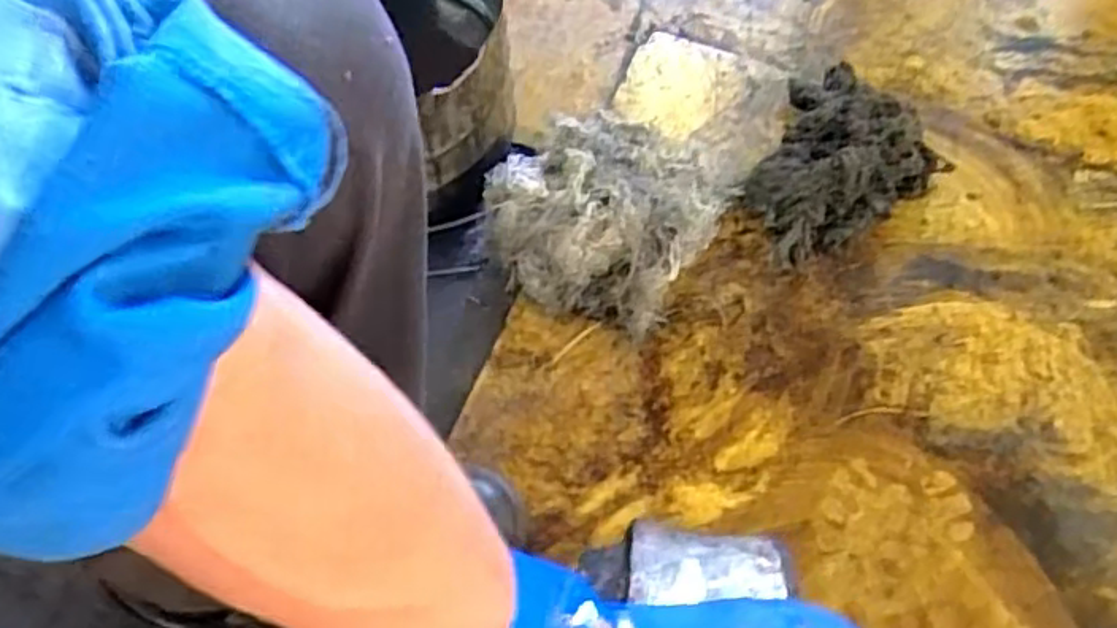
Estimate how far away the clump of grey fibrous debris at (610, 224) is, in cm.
72.5
